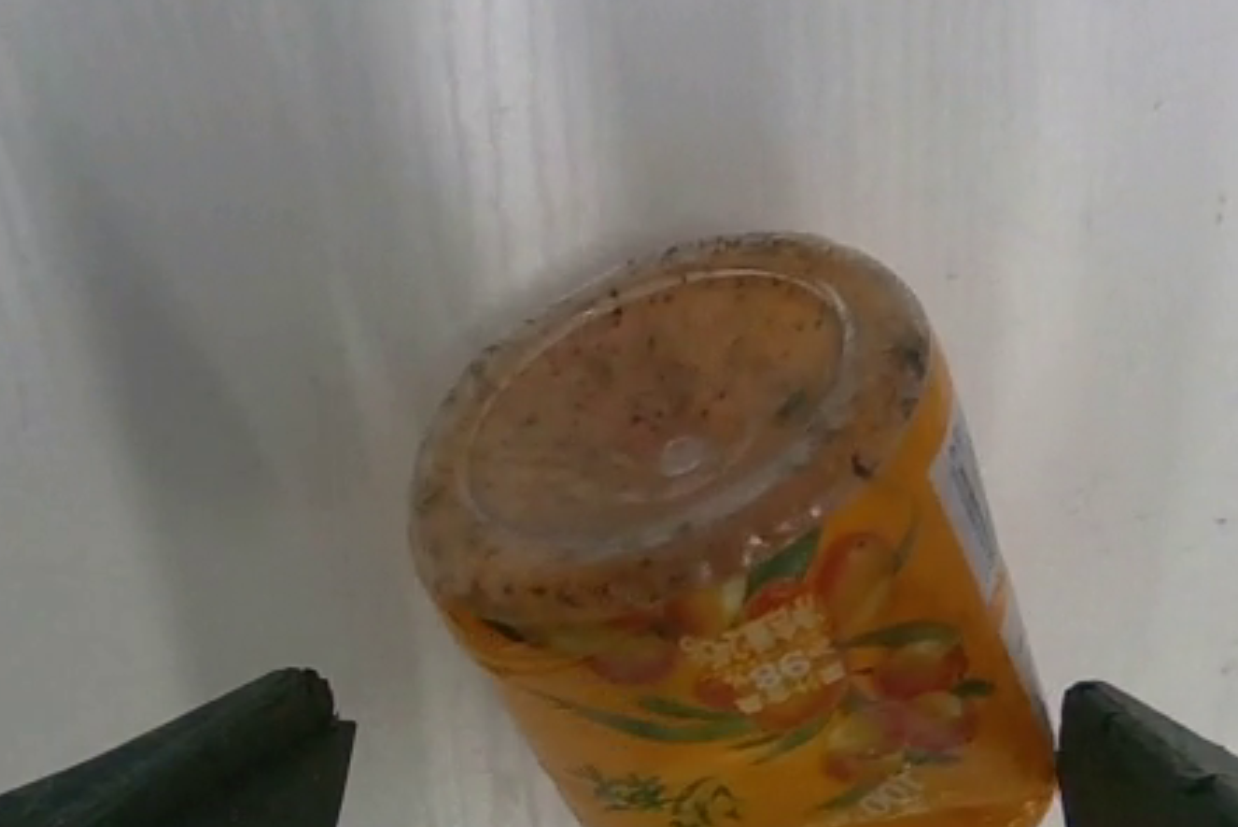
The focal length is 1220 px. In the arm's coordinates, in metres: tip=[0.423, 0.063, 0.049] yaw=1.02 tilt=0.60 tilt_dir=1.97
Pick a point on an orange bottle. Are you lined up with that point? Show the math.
Orange bottle: at (701, 536)
Spot straight below the gripper: (691, 696)
Offset right in the image ≈ -0.005 m
Offset up in the image ≈ 0.029 m
Image right, in the arm's axes = (cos(yaw), sin(yaw)) = (cos(1.02), sin(1.02)) = (0.523, 0.852)
Image up, in the arm's axes = (-sin(yaw), cos(yaw)) = (-0.852, 0.523)
Move = offset right × image right + offset up × image up = -0.005 × (0.523, 0.852) + 0.029 × (-0.852, 0.523) = (-0.027, 0.011) m
Goal = tip + move = (0.423, 0.063) + (-0.027, 0.011) = (0.396, 0.074) m
Distance to move = √((-0.027)² + 0.011²) = 0.029 m
Lined up (within 0.02 m)? 0.029 ≥ 0.02, so no
